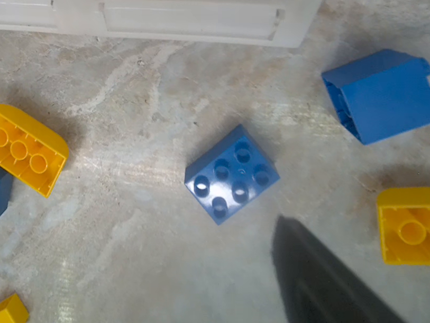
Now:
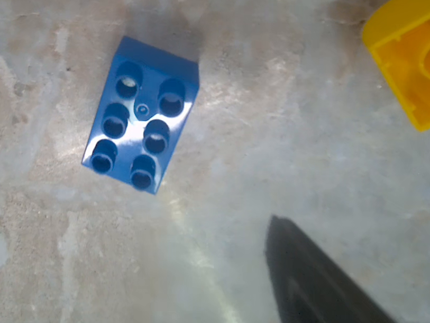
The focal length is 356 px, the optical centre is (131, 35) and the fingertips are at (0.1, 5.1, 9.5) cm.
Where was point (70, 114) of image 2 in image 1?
[179, 148]
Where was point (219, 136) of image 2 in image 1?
[263, 211]
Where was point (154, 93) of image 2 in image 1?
[252, 167]
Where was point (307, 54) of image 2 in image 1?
[336, 191]
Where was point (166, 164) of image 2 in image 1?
[234, 212]
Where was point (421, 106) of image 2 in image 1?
[390, 250]
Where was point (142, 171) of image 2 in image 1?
[220, 209]
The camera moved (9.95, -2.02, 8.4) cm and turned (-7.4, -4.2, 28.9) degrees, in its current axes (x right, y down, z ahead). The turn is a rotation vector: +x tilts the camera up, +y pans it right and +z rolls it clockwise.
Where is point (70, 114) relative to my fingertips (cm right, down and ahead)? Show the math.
Same point in image 1: (179, 148)
Lens distortion: small
Without the rotation = (179, 148) rotated by (7.4, 4.2, -28.9) degrees = (240, 60)
Shift in x = 240 − 70 = 170 px
Pixels from centre = 240 − 131 = 109 px
Depth = (focal length × move right − pixels from centre × move ahead) / shift = (356 × 9.95 − 109 × 8.4) / 170 = (3542.2 − 915.6) / 170 = 2626.6 / 170 = 15.5 cm
Right of the camera ≈ -2.6 cm
Down from the camera ≈ 3.2 cm
From the fingertips = (right, down, depth) − fingertips = (-2.6, 3.2, 15.5) − (0.1, 5.1, 9.5) = (-2.7, -1.9, 6.0) cm
Between the fingers? no
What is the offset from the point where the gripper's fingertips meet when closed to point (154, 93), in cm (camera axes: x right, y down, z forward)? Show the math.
Same point in image 1: (252, 167)
Lens distortion: small
Without the rotation = (252, 167) rotated by (7.4, 4.2, -28.9) degrees = (316, 42)
Shift in x = 316 − 154 = 162 px
Pixels from centre = 316 − 131 = 185 px
Depth = (focal length × move right − pixels from centre × move ahead) / shift = (356 × 9.95 − 185 × 8.4) / 162 = (3542.2 − 1554) / 162 = 1988.2 / 162 = 12.3 cm
Right of the camera = (x − centre x) × depth / focal length = (154 − 131) × 12.3 / 356 = 0.8 cm
Down from the camera = (y − centre y) × depth / focal length = (93 − 35) × 12.3 / 356 = 2.0 cm
From the fingertips = (right, down, depth) − fingertips = (0.8, 2.0, 12.3) − (0.1, 5.1, 9.5) = (0.7, -3.1, 2.8) cm
Between the fingers? no
